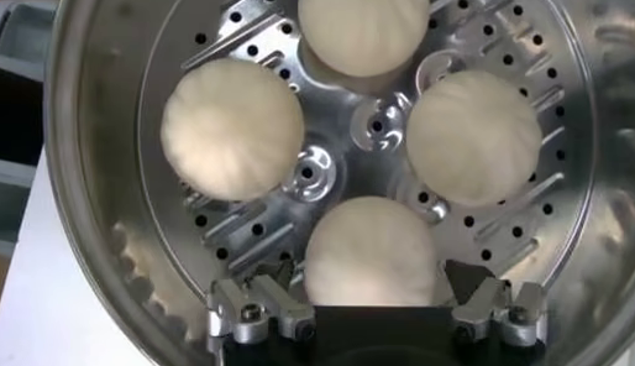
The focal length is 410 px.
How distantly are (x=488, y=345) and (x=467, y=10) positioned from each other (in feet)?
0.656

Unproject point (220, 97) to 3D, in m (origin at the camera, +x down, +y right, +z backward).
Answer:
(-0.042, -0.047, -0.200)

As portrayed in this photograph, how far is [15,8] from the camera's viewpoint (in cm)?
94.1

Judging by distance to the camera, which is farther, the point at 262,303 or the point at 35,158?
the point at 35,158

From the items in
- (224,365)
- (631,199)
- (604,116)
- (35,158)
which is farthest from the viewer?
(35,158)

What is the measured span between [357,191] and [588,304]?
136 millimetres

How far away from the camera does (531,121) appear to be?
0.200 metres

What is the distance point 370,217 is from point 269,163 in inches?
2.70

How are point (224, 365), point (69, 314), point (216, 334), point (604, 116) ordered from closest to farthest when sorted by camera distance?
point (224, 365)
point (216, 334)
point (604, 116)
point (69, 314)

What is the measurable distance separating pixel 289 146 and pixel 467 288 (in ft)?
0.365

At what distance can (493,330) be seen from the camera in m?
0.149

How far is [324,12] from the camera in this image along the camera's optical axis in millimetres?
211

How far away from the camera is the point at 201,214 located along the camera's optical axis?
0.805 feet

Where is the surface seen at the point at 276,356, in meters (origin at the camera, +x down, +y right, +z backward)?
(0.057, -0.013, -0.136)

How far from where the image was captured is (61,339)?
39.3 centimetres

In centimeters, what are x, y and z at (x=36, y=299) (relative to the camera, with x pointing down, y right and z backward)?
(10.7, -25.7, -39.5)

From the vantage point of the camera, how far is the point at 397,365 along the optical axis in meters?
0.129

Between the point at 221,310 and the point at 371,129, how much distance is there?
0.451 feet

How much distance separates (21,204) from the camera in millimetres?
934

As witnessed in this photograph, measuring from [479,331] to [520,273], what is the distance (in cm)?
11.7

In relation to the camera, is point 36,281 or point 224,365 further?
point 36,281

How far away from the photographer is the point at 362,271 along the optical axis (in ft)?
0.754
